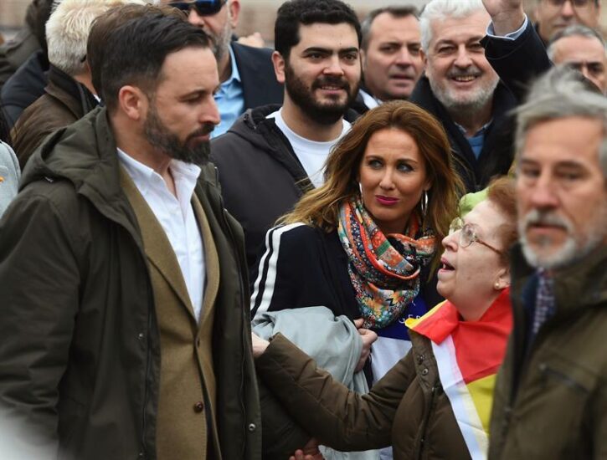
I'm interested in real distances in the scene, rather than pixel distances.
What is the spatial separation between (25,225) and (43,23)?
359 cm

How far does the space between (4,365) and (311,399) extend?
1121 mm

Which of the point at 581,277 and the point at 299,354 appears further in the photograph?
the point at 299,354

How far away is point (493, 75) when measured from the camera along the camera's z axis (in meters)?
6.37

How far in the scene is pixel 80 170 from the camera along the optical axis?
12.7 feet

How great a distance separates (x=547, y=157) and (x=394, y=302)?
220 centimetres

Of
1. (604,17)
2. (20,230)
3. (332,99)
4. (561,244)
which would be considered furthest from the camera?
(604,17)

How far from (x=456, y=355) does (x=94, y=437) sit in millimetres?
1159

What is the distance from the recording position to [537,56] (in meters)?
5.07

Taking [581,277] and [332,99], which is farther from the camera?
[332,99]

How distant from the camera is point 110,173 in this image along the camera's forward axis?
3.92m

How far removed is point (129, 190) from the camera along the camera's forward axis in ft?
13.2

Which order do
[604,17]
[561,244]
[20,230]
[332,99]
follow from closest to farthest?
[561,244] < [20,230] < [332,99] < [604,17]

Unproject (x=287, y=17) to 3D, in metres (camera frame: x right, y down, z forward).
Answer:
(-0.08, -1.05, 6.30)

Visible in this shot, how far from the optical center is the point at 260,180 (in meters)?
5.64

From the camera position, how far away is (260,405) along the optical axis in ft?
14.7

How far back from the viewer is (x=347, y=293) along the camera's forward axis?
4.77 m

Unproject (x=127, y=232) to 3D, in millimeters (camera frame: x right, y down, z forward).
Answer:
(-534, 9, 3873)

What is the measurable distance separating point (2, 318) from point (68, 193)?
0.42 metres

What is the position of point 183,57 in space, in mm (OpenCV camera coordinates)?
(-386, -557, 4105)

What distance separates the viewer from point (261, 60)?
7.25 meters

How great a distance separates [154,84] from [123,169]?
0.29 m

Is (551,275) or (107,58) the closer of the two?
(551,275)
